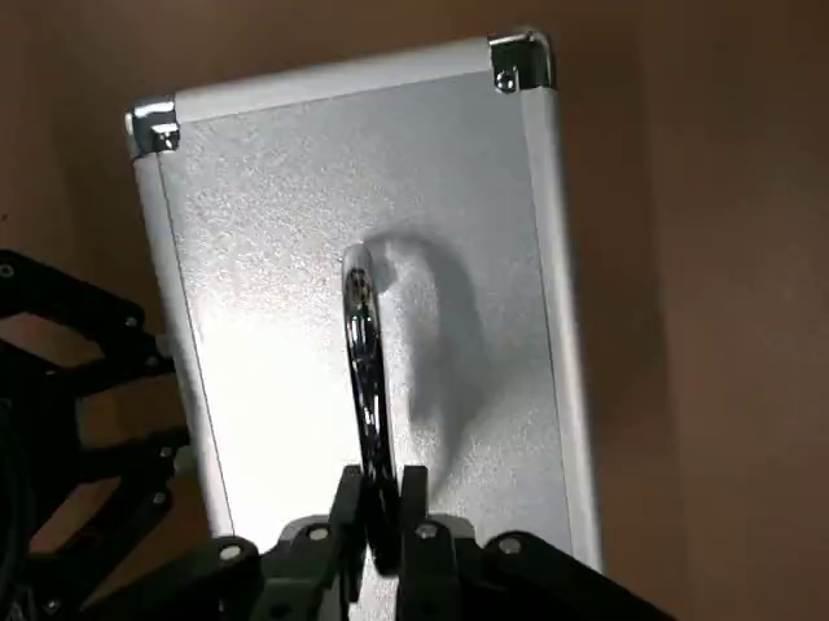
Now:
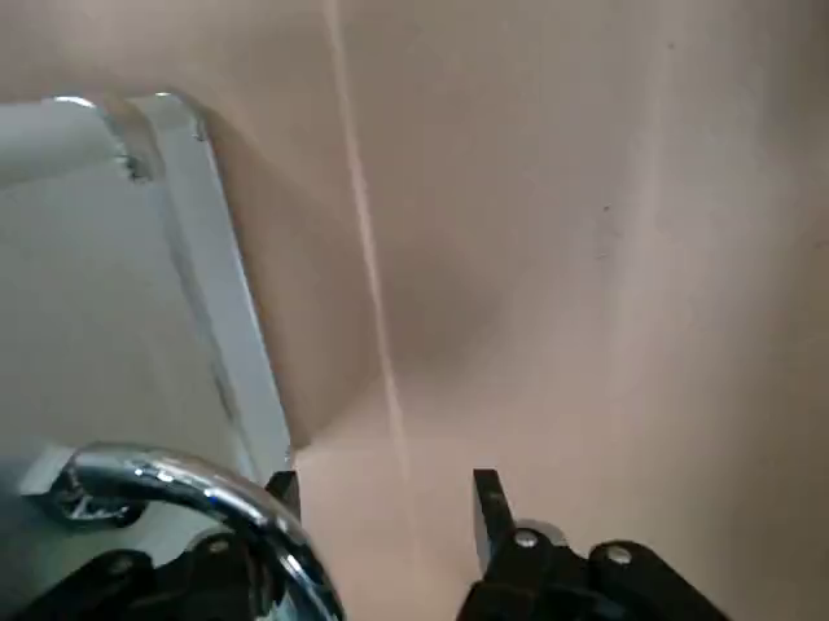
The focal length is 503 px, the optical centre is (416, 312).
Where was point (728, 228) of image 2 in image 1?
out of view
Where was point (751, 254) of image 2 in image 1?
out of view
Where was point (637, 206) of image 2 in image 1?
out of view
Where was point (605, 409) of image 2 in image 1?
out of view
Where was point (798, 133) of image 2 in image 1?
out of view
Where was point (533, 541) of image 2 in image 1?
on the gripper
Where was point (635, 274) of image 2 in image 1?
out of view
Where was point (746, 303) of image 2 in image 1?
out of view
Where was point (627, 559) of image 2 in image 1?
on the gripper
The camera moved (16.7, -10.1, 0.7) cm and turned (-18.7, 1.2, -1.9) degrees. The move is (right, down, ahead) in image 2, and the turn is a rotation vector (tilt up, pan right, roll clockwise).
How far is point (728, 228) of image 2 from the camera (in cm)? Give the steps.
In image 1: out of view, so can't triangulate
Estimated depth ≈ 27.8 cm
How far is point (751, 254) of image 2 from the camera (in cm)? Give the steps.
In image 1: out of view, so can't triangulate
Estimated depth ≈ 28.4 cm
